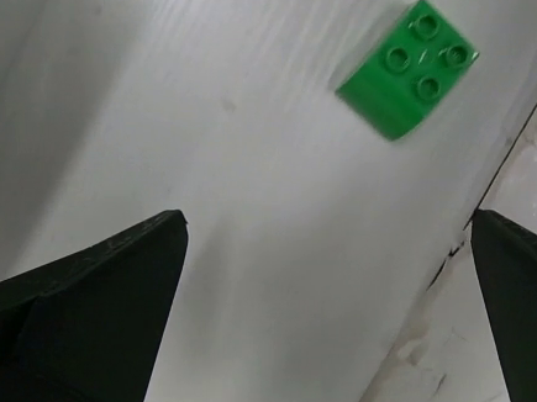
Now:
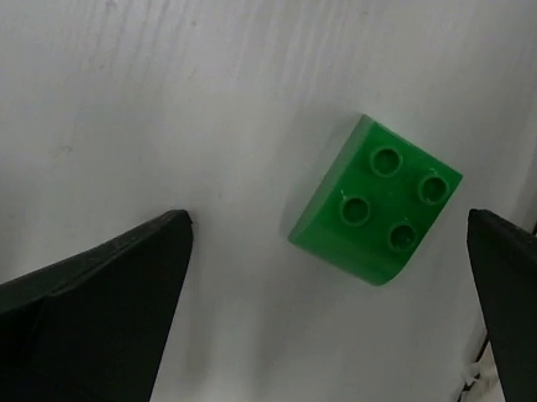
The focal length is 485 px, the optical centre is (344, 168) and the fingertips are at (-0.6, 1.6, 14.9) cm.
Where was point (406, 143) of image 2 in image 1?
[443, 18]
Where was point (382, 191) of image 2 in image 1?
[420, 48]
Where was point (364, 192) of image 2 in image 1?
[407, 46]
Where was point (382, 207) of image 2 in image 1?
[417, 62]
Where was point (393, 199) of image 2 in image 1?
[427, 57]
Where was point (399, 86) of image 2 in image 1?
out of view
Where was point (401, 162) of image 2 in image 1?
[438, 28]
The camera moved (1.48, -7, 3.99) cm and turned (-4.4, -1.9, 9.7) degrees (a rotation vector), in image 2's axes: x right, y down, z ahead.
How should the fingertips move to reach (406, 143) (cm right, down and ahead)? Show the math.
In image 1: (443, 18)
Lens distortion: small
Corrected for the turn = (443, 18) rotated by (4.4, 1.9, -9.7) degrees = (432, -42)
Parallax in y = -42 - 143 = -185 px
Pixels from centre = -42 - 168 = -210 px
Depth = (focal length · move down - pixels from centre · move ahead) / parallax = (485 · (-7) - (-210) · 3.99) / (-185) = (-3395 - (-837.9)) / (-185) = -2557.1 / (-185) = 13.8 cm
Right of the camera = (x - centre x) · depth / focal length = (406 - 344) · 13.8 / 485 = 1.8 cm
Down from the camera = (y - centre y) · depth / focal length = (143 - 168) · 13.8 / 485 = -0.7 cm
From the fingertips = (right, down, depth) - fingertips = (1.8, -0.7, 13.8) - (-0.6, 1.6, 14.9) = (2.4, -2.3, -1.1) cm
Would closing now pinch that exact spot? no
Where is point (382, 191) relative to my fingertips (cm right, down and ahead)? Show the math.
In image 1: (420, 48)
Lens distortion: small
Corrected for the turn = (420, 48) rotated by (4.4, 1.9, -9.7) degrees = (413, -6)
Parallax in y = -6 - 191 = -197 px
Pixels from centre = -6 - 168 = -174 px
Depth = (focal length · move down - pixels from centre · move ahead) / parallax = (485 · (-7) - (-174) · 3.99) / (-197) = (-3395 - (-694.26)) / (-197) = -2700.74 / (-197) = 13.7 cm
Right of the camera = (x - centre x) · depth / focal length = (382 - 344) · 13.7 / 485 = 1.1 cm
Down from the camera = (y - centre y) · depth / focal length = (191 - 168) · 13.7 / 485 = 0.6 cm
From the fingertips = (right, down, depth) - fingertips = (1.1, 0.6, 13.7) - (-0.6, 1.6, 14.9) = (1.7, -1.0, -1.2) cm
Would closing now pinch that exact spot? maybe
